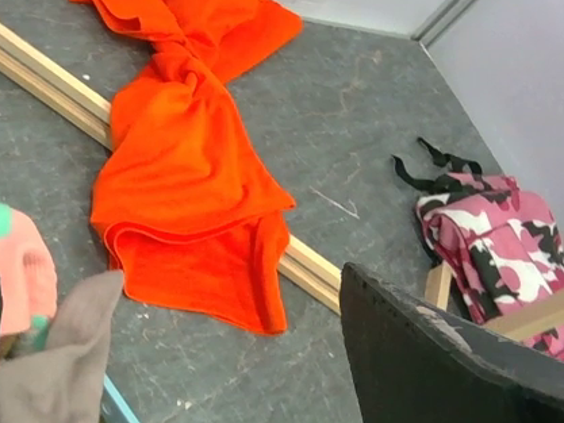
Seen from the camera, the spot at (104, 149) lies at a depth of 21.4 inches.
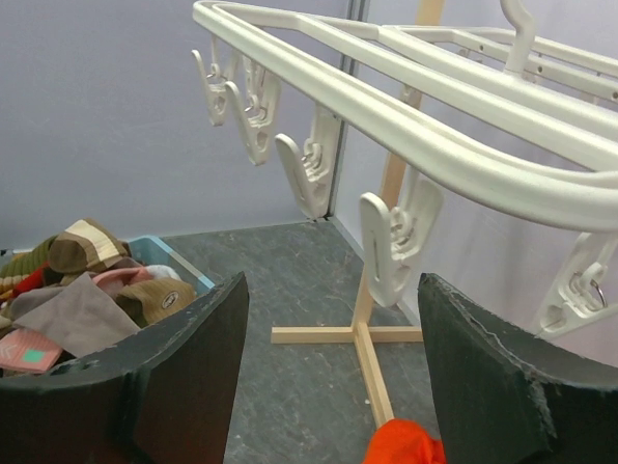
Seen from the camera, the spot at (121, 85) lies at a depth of 31.5 inches.
